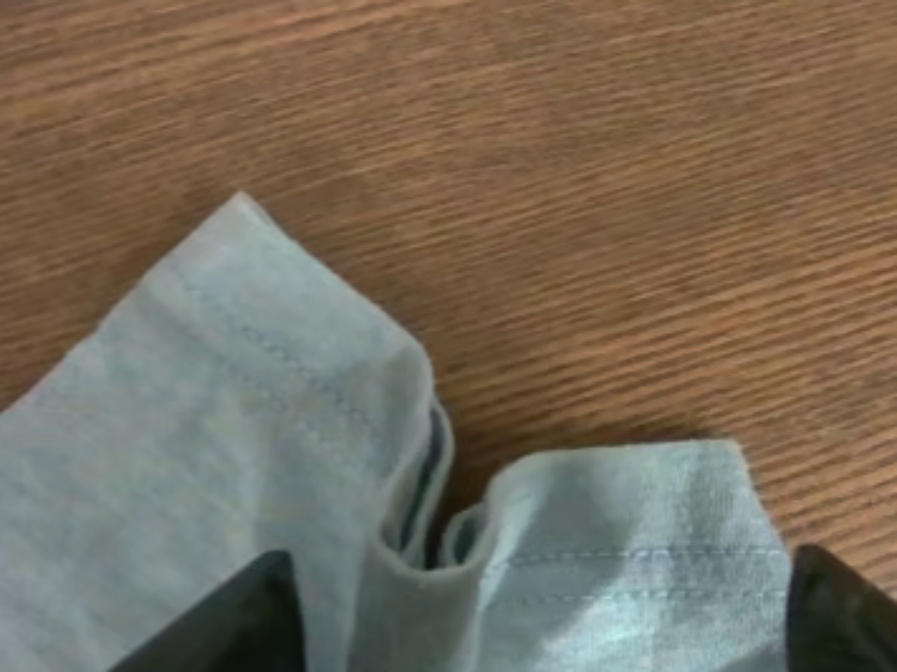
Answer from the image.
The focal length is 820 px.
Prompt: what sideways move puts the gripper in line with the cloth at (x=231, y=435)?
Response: I need to move sideways to line up with the cloth at (x=231, y=435), and the move is 4.8 cm to the left.

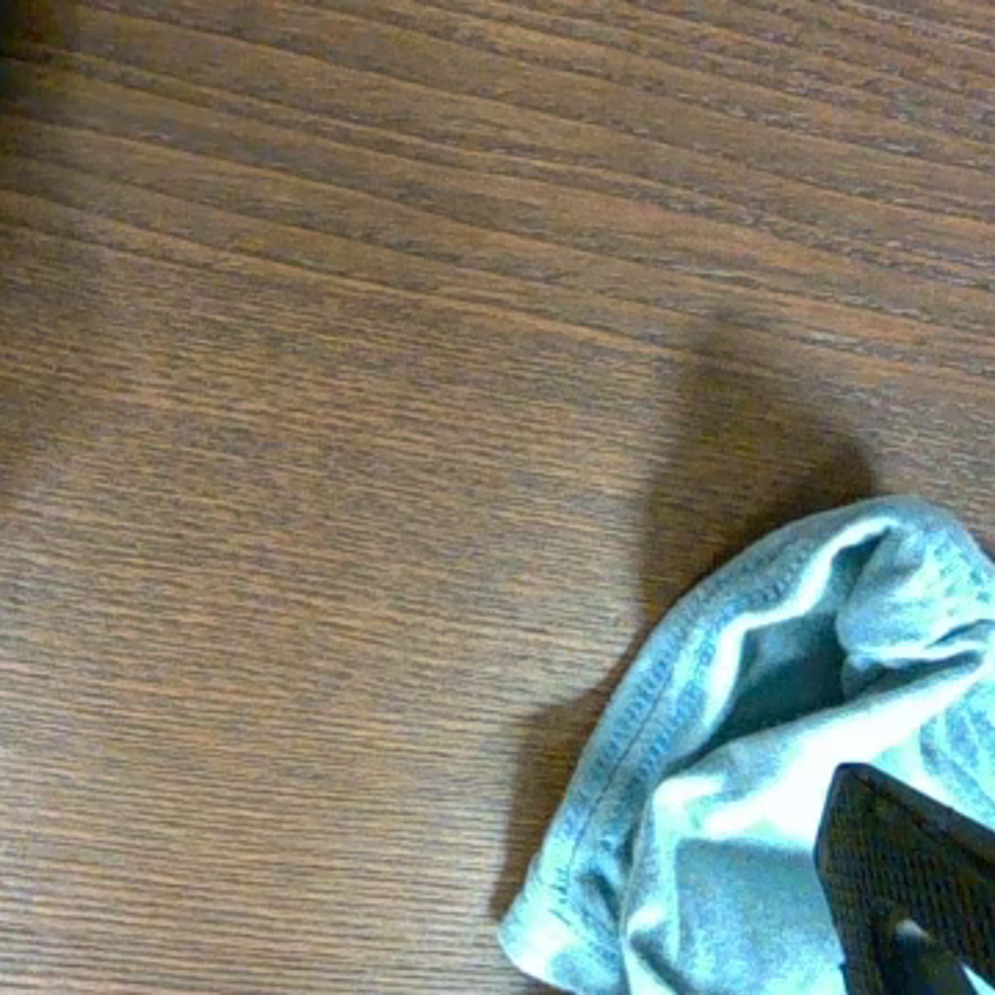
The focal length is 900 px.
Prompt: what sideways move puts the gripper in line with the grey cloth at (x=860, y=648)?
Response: I need to move sideways to line up with the grey cloth at (x=860, y=648), and the move is 7.9 cm to the right.

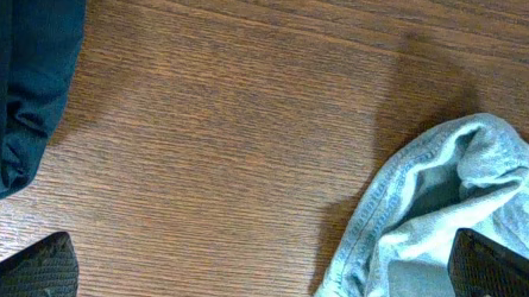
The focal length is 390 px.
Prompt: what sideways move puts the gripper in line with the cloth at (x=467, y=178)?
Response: I need to move sideways to line up with the cloth at (x=467, y=178), and the move is 7.7 cm to the right.

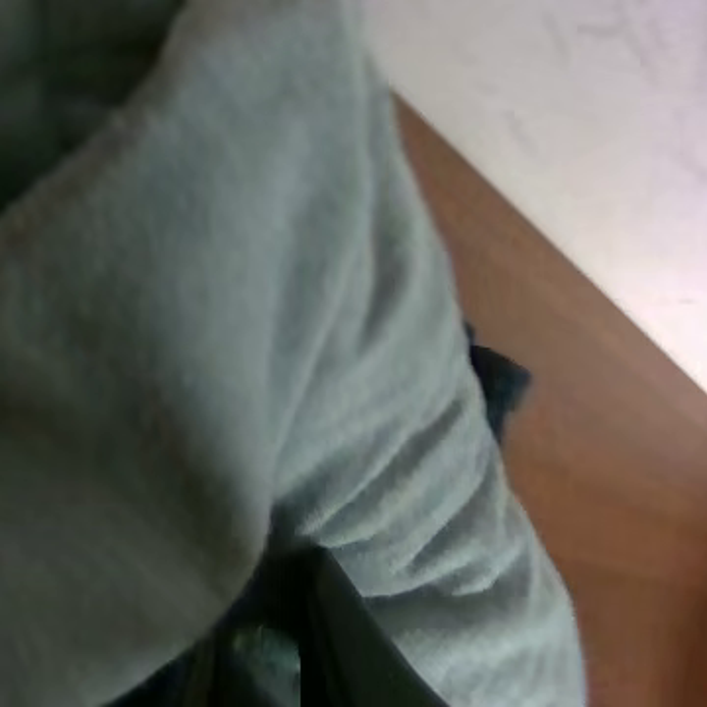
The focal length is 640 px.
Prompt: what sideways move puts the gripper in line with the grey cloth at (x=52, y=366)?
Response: I need to move sideways to line up with the grey cloth at (x=52, y=366), and the move is 2.6 cm to the left.

